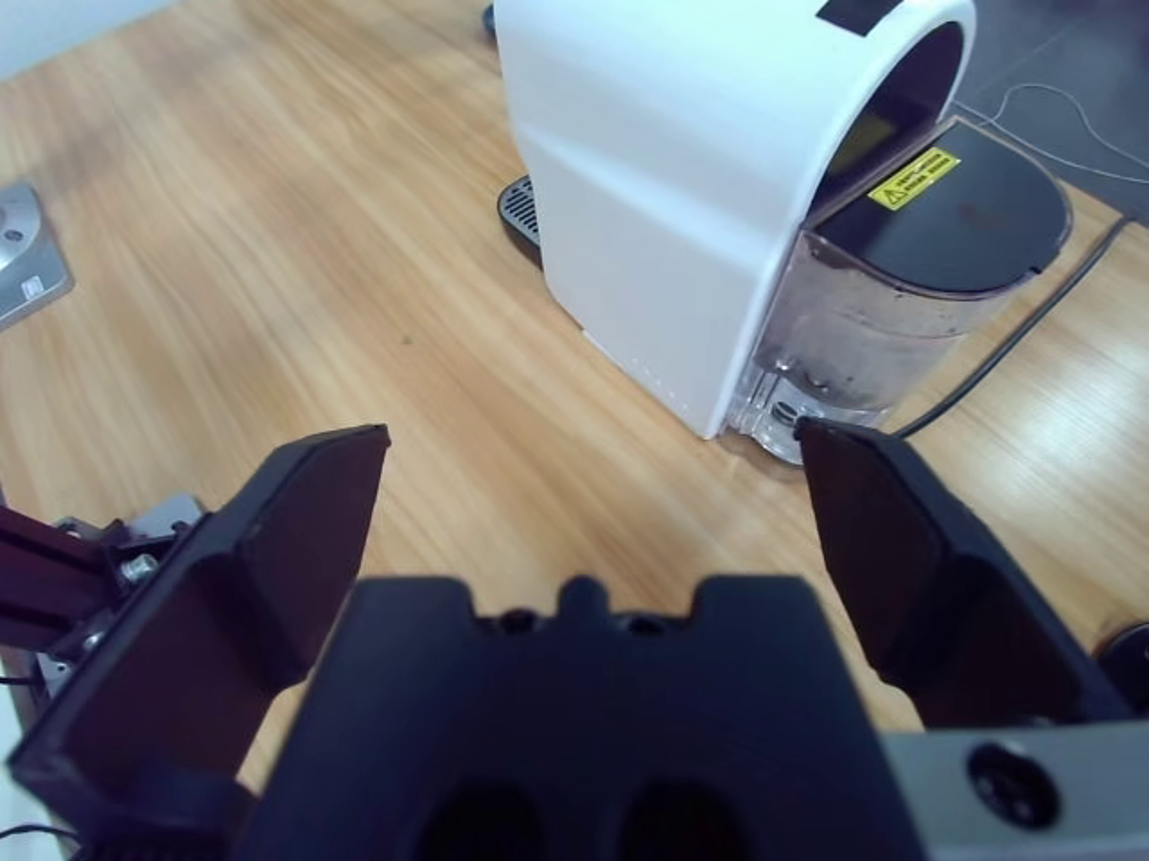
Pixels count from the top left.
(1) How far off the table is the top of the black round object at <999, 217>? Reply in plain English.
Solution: It reaches 16.8 centimetres.
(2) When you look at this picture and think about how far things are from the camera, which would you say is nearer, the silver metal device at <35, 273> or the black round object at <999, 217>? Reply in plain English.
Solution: The closer one is the black round object.
